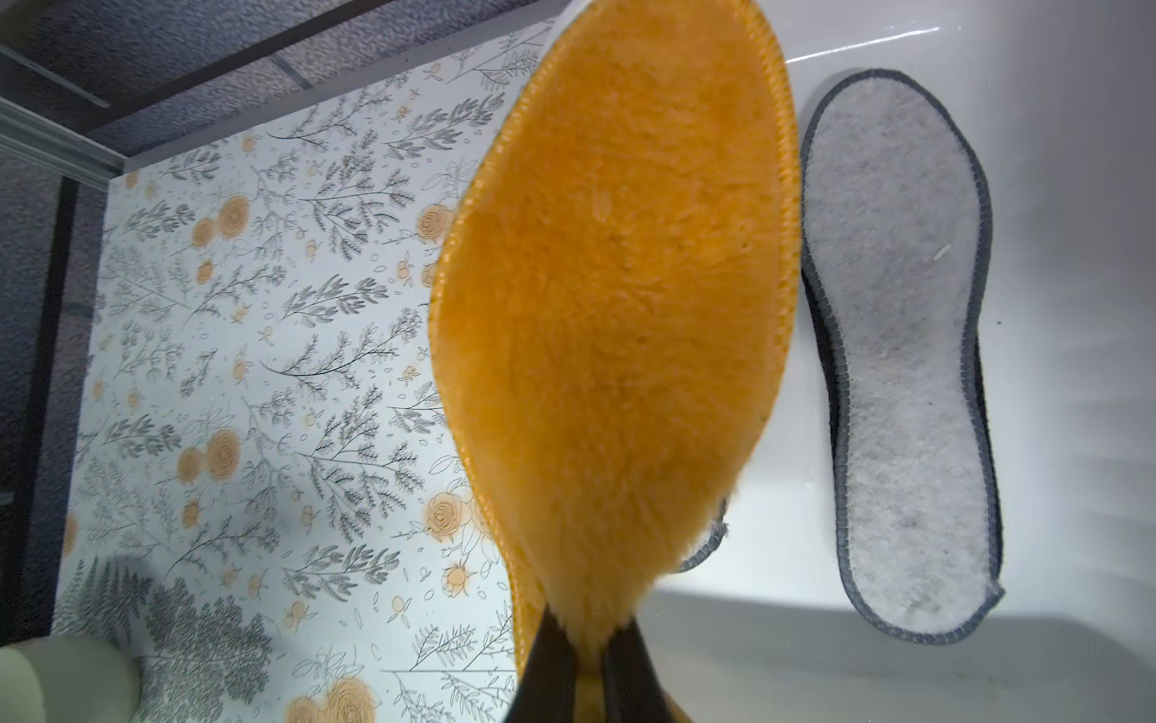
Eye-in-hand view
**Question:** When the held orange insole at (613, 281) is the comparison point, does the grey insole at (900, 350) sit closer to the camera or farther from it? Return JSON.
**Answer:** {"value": "farther"}

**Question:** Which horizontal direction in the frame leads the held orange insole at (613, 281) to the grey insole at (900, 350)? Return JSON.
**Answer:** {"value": "right"}

